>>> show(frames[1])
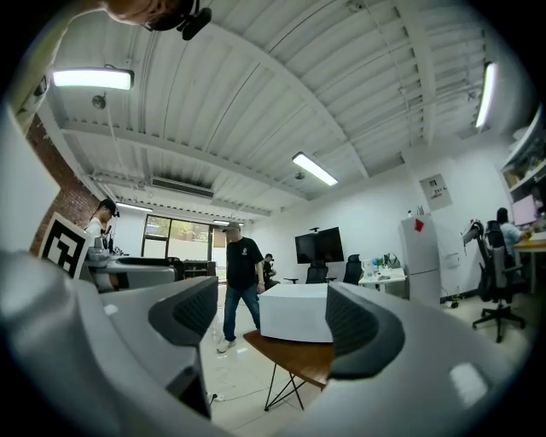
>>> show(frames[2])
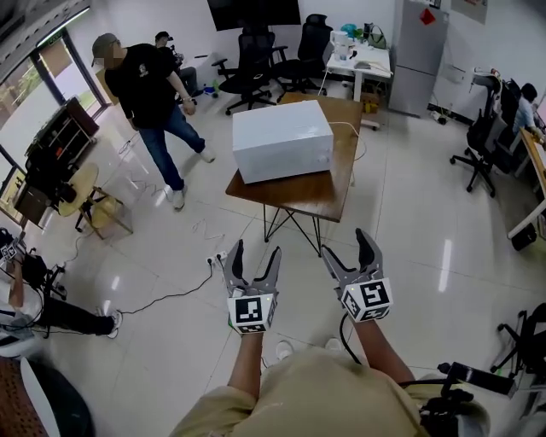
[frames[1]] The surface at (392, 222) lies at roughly 8 ft from the camera.
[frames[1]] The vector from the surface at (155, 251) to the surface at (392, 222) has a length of 23 ft.
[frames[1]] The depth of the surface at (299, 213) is 14 ft.
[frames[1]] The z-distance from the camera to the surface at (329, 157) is 8 ft.
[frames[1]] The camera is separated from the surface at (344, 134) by 7 ft.
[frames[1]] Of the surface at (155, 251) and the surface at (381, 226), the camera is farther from the surface at (155, 251).
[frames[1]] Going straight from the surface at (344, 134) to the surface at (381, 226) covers 7 ft.
